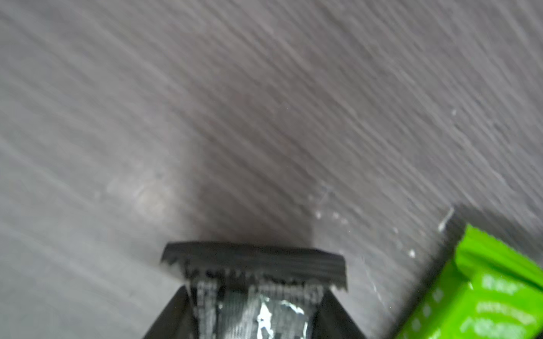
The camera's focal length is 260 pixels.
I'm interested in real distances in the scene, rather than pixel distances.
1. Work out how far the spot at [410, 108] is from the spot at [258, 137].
It's about 5.1 cm.
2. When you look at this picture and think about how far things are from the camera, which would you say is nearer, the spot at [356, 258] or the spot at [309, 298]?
Should be the spot at [309, 298].
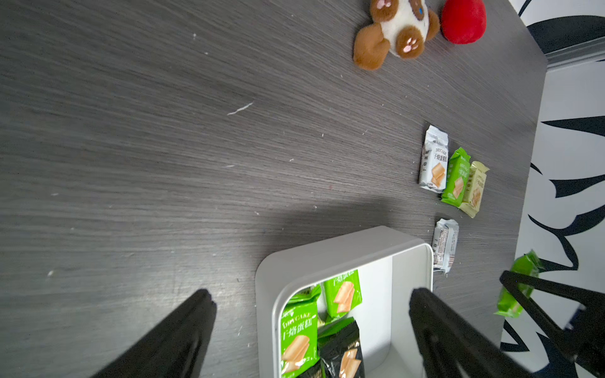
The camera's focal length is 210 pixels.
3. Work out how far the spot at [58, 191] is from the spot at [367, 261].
It's about 22.2 cm.
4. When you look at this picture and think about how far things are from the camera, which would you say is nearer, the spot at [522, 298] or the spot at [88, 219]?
Should be the spot at [88, 219].
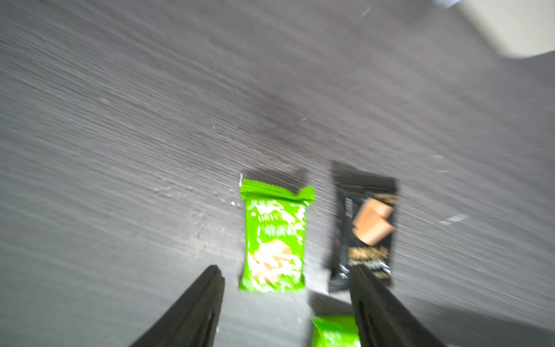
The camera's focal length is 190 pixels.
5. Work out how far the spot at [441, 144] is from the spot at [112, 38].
It's about 25.1 cm.
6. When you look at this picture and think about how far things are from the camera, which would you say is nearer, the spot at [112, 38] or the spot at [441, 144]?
Should be the spot at [112, 38].
